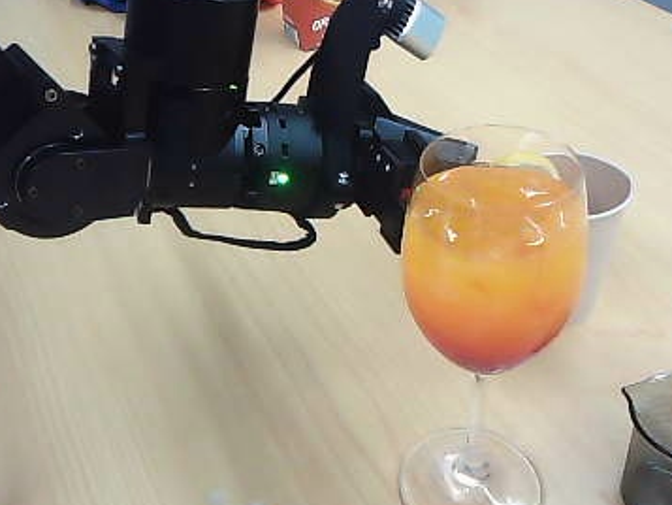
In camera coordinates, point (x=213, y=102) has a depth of 390 mm.
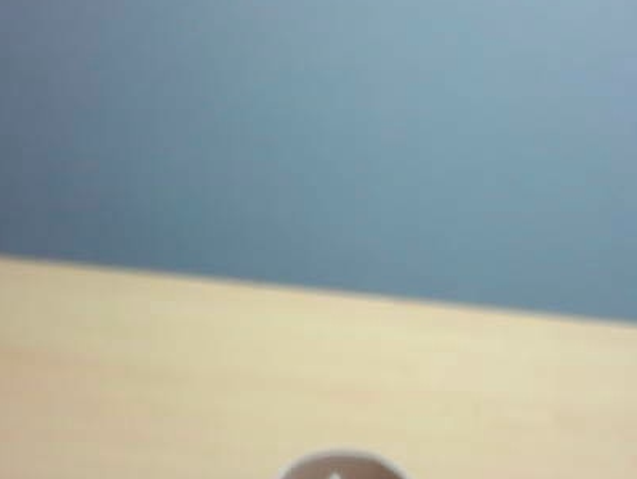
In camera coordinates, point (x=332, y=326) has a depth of 706 mm.
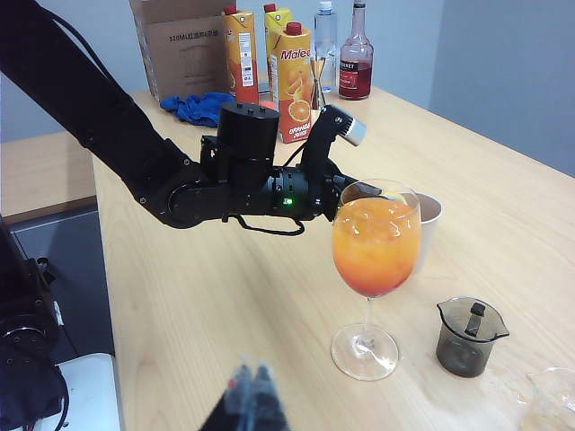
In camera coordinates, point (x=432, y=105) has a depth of 2728 mm.
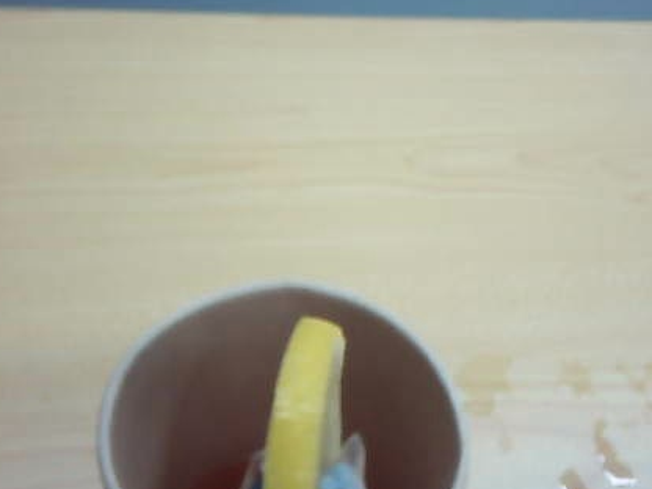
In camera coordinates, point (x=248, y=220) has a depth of 343 mm.
